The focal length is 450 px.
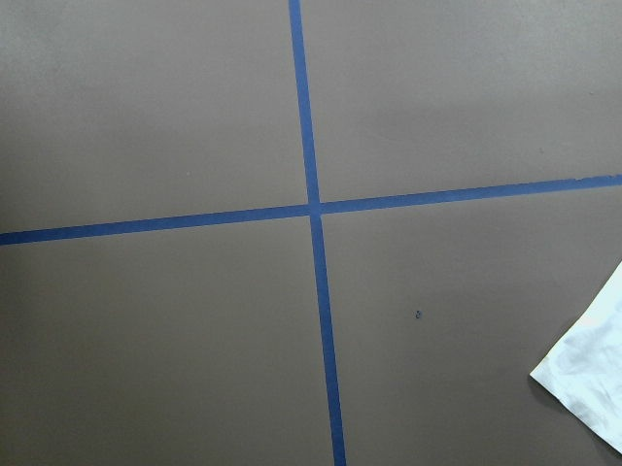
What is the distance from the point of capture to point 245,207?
15.28 inches

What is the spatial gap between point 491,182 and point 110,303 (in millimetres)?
343

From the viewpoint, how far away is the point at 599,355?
385 mm

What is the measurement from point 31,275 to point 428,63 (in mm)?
387

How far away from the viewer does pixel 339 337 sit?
1.255 ft

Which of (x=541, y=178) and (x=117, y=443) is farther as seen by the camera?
(x=541, y=178)

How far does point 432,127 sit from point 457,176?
48 mm

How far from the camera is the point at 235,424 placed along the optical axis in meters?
0.376

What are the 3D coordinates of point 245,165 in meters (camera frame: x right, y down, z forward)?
(-0.057, -0.061, 0.391)

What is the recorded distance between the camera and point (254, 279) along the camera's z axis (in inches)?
15.13

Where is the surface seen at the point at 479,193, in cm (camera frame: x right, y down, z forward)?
(14.6, -3.7, 39.4)

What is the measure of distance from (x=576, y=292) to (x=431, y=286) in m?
0.127

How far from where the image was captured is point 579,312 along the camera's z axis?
0.389 m

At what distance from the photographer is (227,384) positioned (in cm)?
37.8

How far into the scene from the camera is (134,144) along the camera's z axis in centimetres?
39.0

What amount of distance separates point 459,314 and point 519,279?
61mm

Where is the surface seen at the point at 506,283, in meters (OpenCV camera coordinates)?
(0.168, 0.042, 0.389)

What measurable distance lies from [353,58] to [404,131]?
7.9 cm

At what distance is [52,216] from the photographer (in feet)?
1.259
